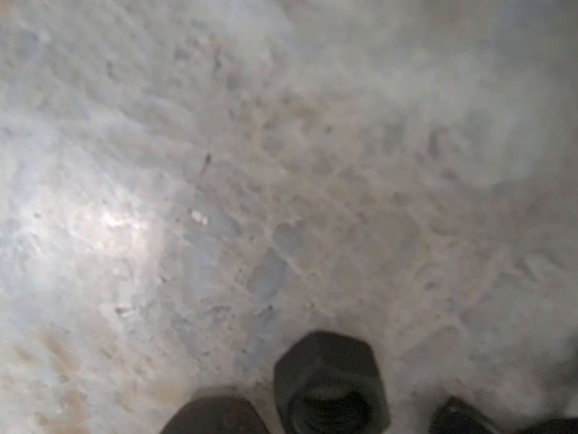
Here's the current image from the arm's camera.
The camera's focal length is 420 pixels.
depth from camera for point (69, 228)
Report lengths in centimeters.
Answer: Roughly 7.0 cm from the viewpoint.
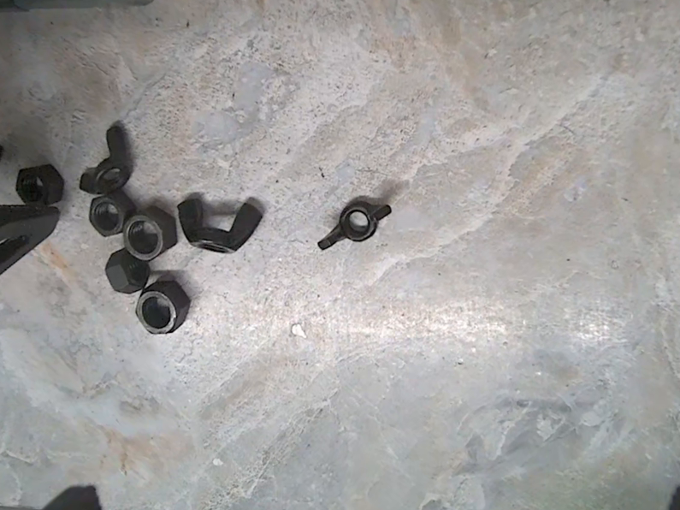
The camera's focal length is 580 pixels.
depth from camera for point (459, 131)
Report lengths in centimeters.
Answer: Roughly 23.4 cm from the viewpoint.
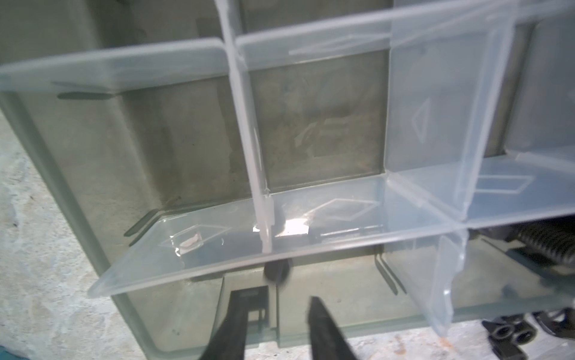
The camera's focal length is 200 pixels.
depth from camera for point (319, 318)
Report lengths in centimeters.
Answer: Roughly 7.6 cm from the viewpoint.
